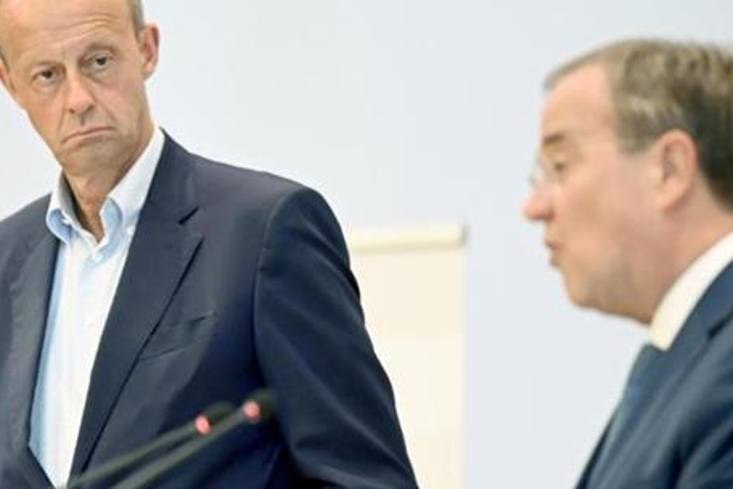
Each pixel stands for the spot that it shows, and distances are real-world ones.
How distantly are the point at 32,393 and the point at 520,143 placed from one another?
4719mm

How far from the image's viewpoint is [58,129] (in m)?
6.26

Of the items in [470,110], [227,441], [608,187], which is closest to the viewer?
[608,187]

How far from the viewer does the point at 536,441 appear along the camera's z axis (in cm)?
1083

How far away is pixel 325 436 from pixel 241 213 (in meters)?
0.38

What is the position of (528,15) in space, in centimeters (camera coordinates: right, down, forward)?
(38, -54, 1081)

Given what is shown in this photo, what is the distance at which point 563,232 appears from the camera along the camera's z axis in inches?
202

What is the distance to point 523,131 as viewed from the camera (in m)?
10.8

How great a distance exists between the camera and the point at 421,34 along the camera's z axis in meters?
11.0

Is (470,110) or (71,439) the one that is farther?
(470,110)

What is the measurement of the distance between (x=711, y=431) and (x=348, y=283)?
1481 mm

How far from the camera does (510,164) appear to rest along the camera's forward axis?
1086 centimetres

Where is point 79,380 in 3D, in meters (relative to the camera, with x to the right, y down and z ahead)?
(-0.39, 0.18, 6.20)

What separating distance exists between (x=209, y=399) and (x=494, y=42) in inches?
197

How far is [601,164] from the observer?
5.06 m

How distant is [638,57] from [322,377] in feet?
3.35

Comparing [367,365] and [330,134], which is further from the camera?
[330,134]

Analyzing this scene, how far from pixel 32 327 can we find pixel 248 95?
4.79m

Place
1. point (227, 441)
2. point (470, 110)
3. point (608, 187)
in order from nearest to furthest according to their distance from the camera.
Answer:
point (608, 187) → point (227, 441) → point (470, 110)

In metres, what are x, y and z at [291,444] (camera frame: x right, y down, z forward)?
(-0.10, 0.26, 5.93)

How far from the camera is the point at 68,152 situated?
6.27 m

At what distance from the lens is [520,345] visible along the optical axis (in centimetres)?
1088

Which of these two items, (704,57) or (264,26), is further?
(264,26)
